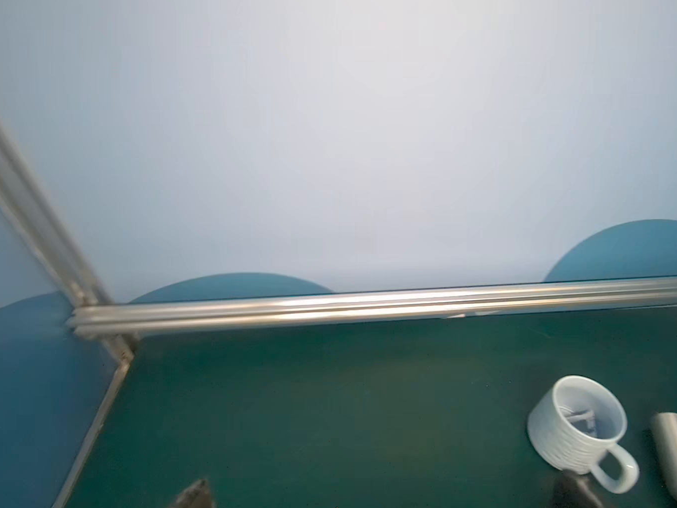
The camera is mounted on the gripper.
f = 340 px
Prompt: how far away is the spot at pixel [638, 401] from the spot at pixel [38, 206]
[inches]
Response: ~35.1 inches

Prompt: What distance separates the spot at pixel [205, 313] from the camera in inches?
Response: ~21.2 inches

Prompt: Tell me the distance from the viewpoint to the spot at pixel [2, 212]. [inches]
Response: ~17.6 inches

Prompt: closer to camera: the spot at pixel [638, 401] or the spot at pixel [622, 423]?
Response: the spot at pixel [622, 423]

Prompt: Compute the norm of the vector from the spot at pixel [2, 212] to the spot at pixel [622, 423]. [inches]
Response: ~30.7 inches

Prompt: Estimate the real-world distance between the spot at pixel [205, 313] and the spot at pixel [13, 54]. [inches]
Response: ~12.6 inches

